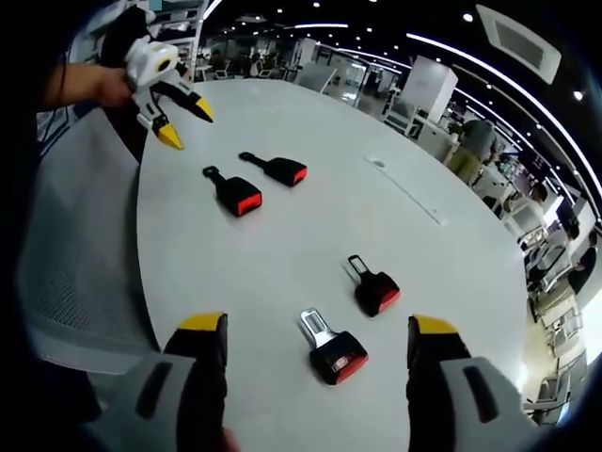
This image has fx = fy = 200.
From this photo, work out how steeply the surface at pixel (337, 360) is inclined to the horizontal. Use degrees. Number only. 9
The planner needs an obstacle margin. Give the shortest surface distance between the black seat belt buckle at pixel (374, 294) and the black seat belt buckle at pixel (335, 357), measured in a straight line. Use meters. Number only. 0.05
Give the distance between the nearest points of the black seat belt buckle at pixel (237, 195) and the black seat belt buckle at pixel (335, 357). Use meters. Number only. 0.16
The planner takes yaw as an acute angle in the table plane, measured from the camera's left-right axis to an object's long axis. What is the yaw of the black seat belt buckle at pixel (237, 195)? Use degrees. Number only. 42
